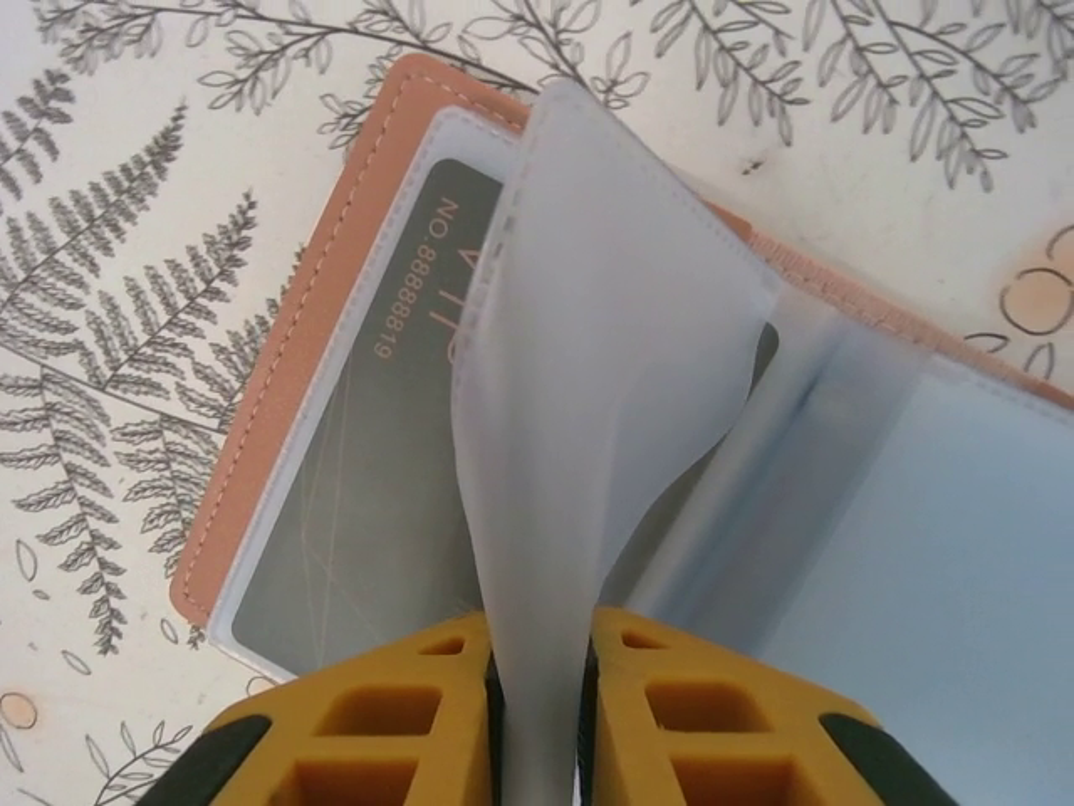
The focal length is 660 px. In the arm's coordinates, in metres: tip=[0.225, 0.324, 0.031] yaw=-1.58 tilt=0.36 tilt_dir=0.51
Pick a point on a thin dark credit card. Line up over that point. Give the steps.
Thin dark credit card: at (366, 561)
Going straight down, the gripper lands at: (542, 642)
Gap right in the picture ≈ -0.031 m
Gap up in the picture ≈ 0.007 m
Picture right, in the arm's axes = (cos(yaw), sin(yaw)) = (cos(-1.58), sin(-1.58)) = (-0.009, -1.000)
Picture up, in the arm's axes = (-sin(yaw), cos(yaw)) = (1.000, -0.009)
Move = gap right · picture right + gap up · picture up = -0.031 · (-0.009, -1.000) + 0.007 · (1.000, -0.009) = (0.007, 0.031) m
Target = tip + move = (0.225, 0.324) + (0.007, 0.031) = (0.232, 0.355) m
Distance to move = √(0.007² + 0.031²) = 0.032 m
Lined up before moving (within 0.02 m)? 0.032 ≥ 0.02, so no
